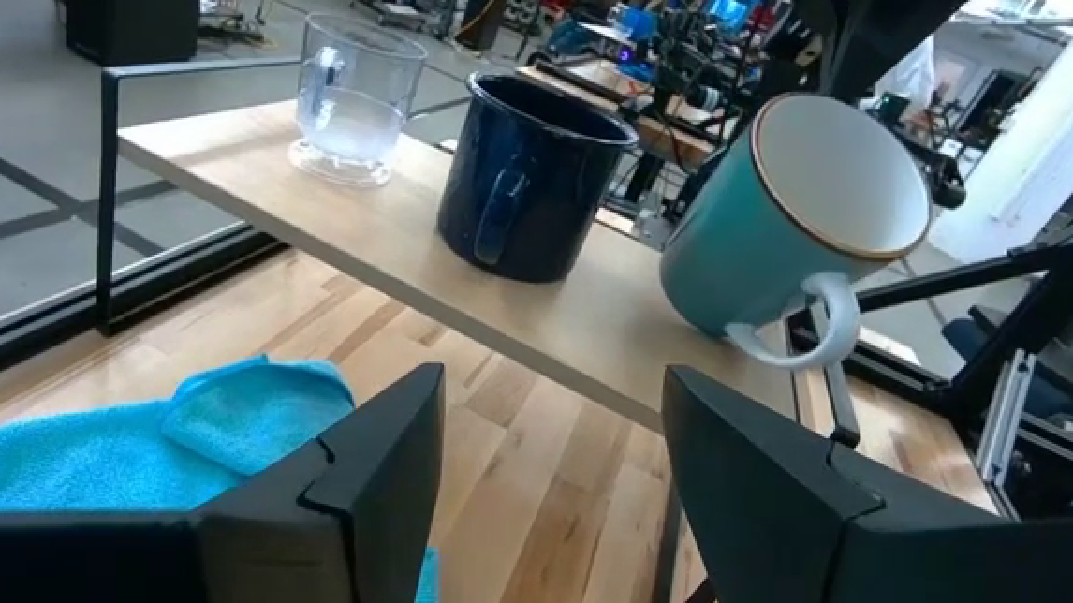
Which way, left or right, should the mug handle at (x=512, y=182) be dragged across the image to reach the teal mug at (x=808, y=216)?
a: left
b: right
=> b
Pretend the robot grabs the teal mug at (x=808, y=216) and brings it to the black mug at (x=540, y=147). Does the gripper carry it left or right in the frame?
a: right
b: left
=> b
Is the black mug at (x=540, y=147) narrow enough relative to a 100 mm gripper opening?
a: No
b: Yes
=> b
